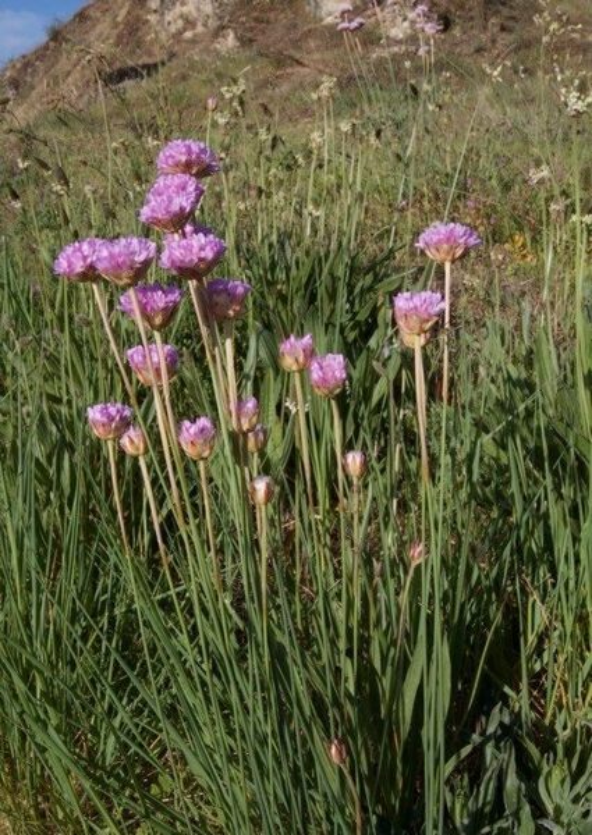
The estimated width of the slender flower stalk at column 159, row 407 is 0.2 cm.
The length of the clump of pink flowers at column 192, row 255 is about 2.2 cm.
